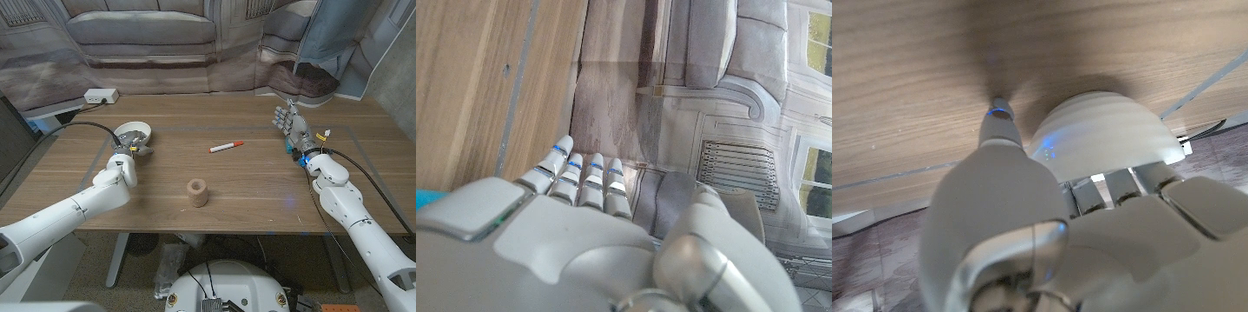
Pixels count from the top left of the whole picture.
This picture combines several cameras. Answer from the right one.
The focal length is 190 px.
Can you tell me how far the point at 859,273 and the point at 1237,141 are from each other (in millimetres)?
1047

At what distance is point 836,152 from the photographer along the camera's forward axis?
151 millimetres

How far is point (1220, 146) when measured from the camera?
0.474 m

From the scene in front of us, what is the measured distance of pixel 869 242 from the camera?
1.820 ft

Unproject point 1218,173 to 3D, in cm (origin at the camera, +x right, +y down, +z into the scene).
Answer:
(49.6, 4.5, 47.0)

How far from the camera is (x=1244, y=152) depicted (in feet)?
1.478

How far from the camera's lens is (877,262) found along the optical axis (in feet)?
1.779

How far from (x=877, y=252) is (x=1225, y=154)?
95.8 cm

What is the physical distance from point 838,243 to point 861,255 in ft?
0.230

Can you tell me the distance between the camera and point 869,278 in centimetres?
54.2

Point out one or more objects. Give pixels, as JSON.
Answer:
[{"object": "bowl", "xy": [1103, 134]}]

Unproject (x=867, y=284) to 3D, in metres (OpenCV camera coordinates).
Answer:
(-0.435, 0.303, 0.540)

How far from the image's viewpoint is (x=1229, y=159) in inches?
18.17

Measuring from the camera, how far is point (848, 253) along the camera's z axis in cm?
55.9
